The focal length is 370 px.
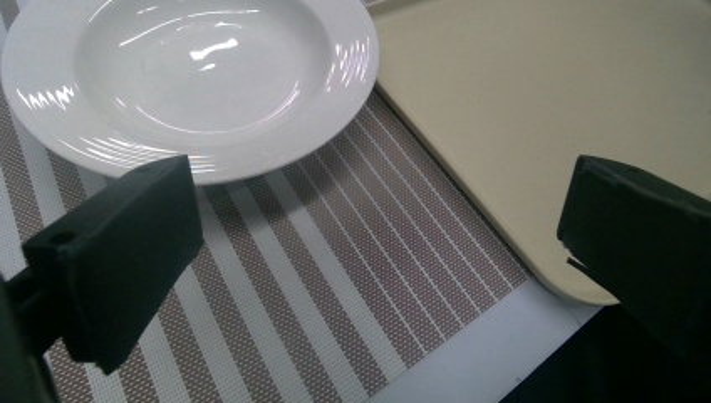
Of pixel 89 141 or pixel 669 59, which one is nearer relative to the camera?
pixel 89 141

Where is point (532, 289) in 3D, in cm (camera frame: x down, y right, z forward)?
(5.0, 10.0, 20.5)

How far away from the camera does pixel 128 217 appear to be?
65mm

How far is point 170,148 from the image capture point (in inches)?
7.49

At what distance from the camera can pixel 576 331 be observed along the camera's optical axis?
0.197 metres

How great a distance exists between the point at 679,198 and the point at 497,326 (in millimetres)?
145

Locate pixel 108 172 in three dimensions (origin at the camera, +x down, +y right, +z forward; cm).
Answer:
(-1.4, -11.8, 17.2)

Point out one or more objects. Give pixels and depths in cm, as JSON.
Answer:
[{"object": "white plate", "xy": [188, 79], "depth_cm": 23.9}, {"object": "striped placemat", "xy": [336, 277], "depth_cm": 19.4}]

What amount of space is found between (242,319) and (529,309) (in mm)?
153

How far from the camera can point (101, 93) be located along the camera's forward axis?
215 mm

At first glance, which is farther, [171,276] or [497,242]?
[497,242]

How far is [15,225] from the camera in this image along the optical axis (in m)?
0.188

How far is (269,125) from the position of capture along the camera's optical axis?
0.748 ft

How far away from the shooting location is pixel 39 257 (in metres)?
0.053

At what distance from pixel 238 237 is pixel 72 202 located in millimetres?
93

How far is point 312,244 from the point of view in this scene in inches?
7.94

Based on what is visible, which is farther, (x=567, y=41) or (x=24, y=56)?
(x=567, y=41)

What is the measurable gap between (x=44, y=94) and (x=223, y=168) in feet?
0.354
